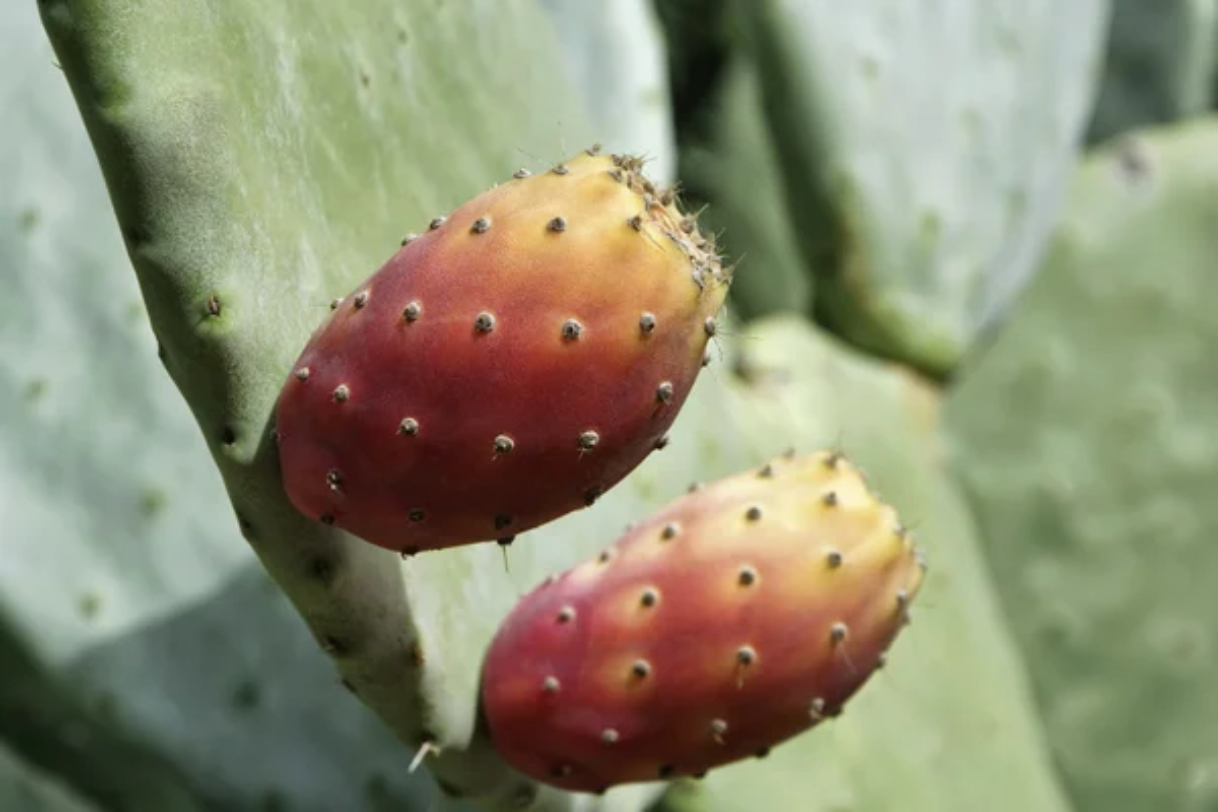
the yellow and red prickly pear fruit seen at [504, 360] z distance from camera: 444 millimeters.
the yellow and red prickly pear fruit seen at [504, 360] est. width: 46 millimeters.
the yellow and red prickly pear fruit seen at [504, 360] size along longest axis: 72 millimeters.
